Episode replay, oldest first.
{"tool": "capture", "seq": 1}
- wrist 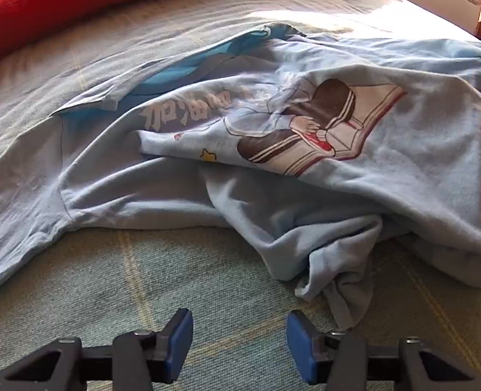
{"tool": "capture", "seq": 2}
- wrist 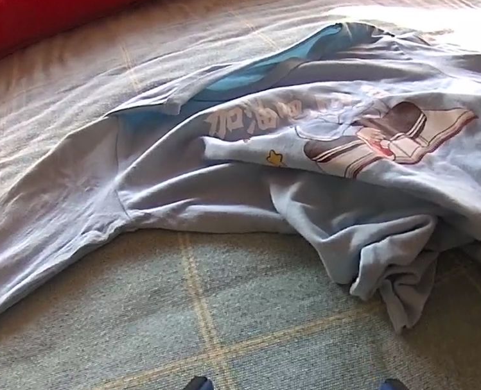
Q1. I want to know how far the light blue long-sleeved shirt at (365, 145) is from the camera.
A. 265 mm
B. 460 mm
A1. A

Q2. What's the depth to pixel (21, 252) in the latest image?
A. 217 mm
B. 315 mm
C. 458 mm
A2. B

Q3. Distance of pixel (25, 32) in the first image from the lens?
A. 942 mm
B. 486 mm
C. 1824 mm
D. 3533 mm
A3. B

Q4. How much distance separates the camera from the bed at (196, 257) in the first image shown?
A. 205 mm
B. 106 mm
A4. A

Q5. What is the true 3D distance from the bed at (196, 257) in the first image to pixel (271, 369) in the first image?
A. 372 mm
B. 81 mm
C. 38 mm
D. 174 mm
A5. B

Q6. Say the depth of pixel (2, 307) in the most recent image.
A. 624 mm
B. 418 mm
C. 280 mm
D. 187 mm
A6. C

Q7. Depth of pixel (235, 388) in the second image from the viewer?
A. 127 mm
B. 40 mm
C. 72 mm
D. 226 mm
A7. D

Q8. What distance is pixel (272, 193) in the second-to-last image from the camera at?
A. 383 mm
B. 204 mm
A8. B

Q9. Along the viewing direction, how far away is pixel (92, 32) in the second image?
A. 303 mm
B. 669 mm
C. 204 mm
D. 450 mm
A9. B

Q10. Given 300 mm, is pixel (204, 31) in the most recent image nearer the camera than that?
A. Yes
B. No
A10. B

